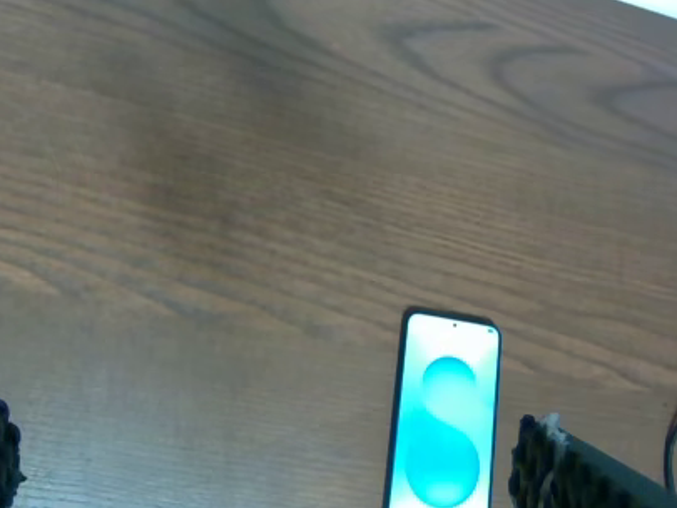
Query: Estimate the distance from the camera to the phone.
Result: 376mm
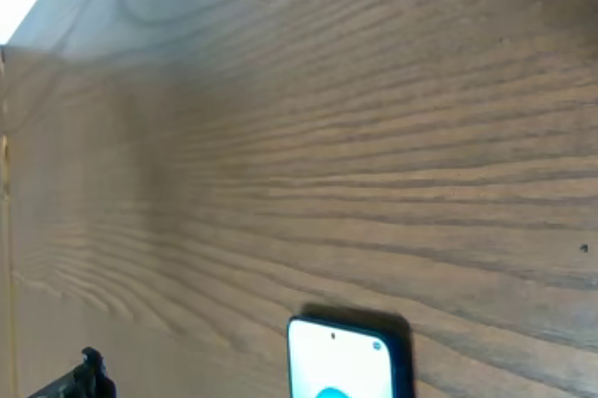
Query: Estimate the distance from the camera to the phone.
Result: 230mm
